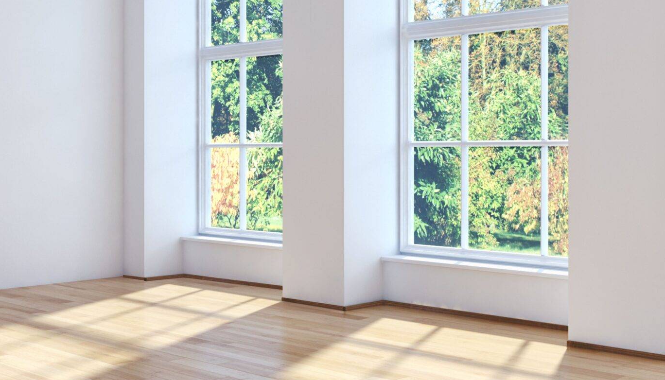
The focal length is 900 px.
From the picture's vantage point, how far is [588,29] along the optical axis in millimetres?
4748

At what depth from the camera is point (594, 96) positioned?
4.75 meters

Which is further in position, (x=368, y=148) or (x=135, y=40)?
(x=135, y=40)

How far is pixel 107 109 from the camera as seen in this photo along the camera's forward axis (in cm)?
775

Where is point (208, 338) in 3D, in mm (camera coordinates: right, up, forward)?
(-701, -839, 5154)

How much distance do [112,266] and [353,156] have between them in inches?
111

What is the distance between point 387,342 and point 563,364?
39.4 inches

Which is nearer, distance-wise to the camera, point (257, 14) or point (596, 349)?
point (596, 349)

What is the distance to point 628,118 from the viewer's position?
4632 millimetres

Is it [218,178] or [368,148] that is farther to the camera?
[218,178]

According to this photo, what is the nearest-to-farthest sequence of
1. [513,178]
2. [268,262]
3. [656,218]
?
1. [656,218]
2. [513,178]
3. [268,262]

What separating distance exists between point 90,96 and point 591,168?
451cm

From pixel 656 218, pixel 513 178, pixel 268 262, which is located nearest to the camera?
pixel 656 218

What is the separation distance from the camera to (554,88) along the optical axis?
552 centimetres

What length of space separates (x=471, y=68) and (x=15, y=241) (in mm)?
3834

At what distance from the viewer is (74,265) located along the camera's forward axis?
757 cm

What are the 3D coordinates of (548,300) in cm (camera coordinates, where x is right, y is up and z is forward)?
(128, -65, 540)

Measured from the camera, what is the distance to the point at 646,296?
459 centimetres

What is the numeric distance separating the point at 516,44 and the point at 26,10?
3.94 metres

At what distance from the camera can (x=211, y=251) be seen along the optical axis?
7.62 m

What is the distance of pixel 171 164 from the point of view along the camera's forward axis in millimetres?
7825

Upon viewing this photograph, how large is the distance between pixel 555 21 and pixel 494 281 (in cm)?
164

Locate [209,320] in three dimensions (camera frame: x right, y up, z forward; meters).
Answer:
(-0.78, -0.82, 5.73)
